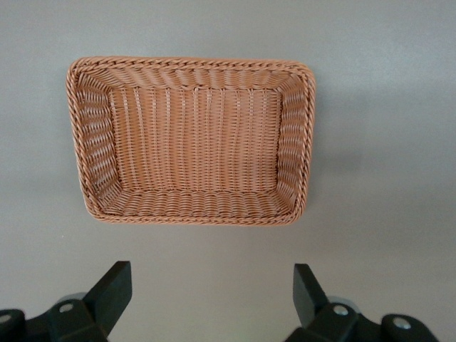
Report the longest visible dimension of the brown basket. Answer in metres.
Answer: About 0.344 m
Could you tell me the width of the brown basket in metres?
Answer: About 0.243 m
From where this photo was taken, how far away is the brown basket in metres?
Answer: About 0.370 m
